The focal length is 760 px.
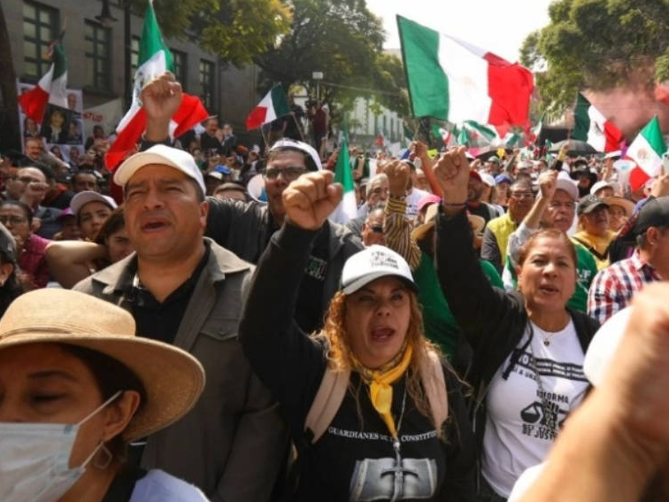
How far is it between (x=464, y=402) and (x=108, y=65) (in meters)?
25.3

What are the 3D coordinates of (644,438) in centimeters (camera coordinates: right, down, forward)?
(35, 21, 83)

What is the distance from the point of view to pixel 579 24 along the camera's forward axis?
39.0m

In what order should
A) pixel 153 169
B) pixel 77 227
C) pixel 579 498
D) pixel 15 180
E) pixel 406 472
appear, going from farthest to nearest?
pixel 15 180
pixel 77 227
pixel 153 169
pixel 406 472
pixel 579 498

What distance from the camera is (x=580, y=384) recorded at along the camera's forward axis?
2668 mm

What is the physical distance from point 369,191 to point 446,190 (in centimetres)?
352

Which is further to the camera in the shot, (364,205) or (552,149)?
(552,149)

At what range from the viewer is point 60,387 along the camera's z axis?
174 centimetres

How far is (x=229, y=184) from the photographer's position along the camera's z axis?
5.47 metres

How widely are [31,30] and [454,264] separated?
881 inches

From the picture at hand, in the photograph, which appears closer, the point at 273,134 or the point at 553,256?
the point at 553,256

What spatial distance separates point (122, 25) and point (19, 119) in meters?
13.6

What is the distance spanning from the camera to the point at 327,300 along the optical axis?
3.10m

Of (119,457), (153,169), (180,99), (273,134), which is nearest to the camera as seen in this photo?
(119,457)

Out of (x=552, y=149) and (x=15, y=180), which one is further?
(x=552, y=149)

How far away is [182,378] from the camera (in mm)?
1924

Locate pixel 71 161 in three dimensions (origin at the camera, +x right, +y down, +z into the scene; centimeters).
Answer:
(-455, -155, 1350)

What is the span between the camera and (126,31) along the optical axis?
16793 millimetres

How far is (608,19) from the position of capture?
37822 millimetres

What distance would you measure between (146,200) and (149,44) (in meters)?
4.78

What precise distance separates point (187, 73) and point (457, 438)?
28818mm

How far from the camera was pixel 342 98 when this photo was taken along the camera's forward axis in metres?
32.4

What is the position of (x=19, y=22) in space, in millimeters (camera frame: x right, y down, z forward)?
(-8589, -6254, 21425)
